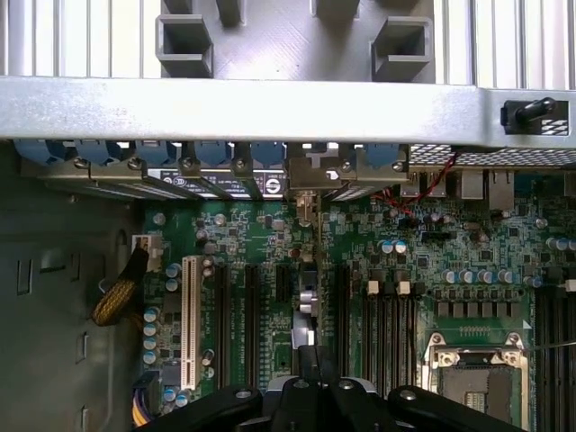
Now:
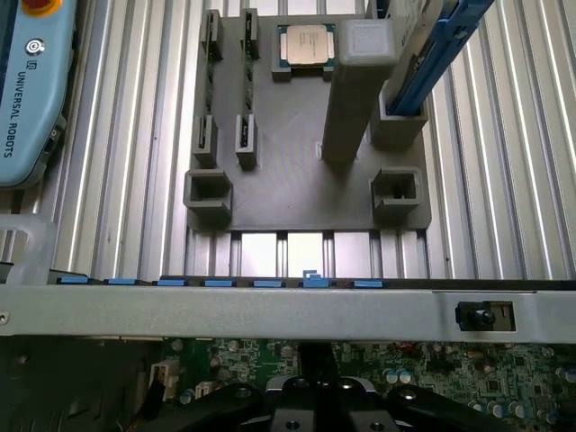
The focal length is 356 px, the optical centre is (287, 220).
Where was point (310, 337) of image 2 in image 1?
[327, 139]
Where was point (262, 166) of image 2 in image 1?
[247, 22]
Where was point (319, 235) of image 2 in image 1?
hidden
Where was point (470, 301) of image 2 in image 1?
[518, 99]
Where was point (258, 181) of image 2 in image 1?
[242, 40]
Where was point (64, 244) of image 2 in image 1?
hidden
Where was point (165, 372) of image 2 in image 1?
[147, 243]
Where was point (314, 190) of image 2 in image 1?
[307, 52]
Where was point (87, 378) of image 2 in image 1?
[58, 234]
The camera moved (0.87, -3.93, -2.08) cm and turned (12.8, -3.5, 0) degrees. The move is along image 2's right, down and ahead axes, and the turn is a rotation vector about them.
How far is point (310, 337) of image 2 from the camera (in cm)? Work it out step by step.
Same point in image 1: (327, 139)
Lens distortion: small
Without the rotation = (327, 139) rotated by (-12.8, 3.5, 0) degrees = (348, 220)
Parallax in y = 220 − 337 = -117 px
Pixels from centre = 220 − 220 = 0 px
Depth = (focal length × move down − pixels from centre × move ahead) ÷ parallax = (356 × (-3.93) − 0 × (-2.08)) ÷ (-117) = (-1399.08 − 0) ÷ (-117) = -1399.08 ÷ (-117) = 12.0 cm
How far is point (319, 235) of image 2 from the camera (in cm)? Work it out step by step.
Same point in image 1: hidden, so can't triangulate
Estimated depth ≈ 30.3 cm
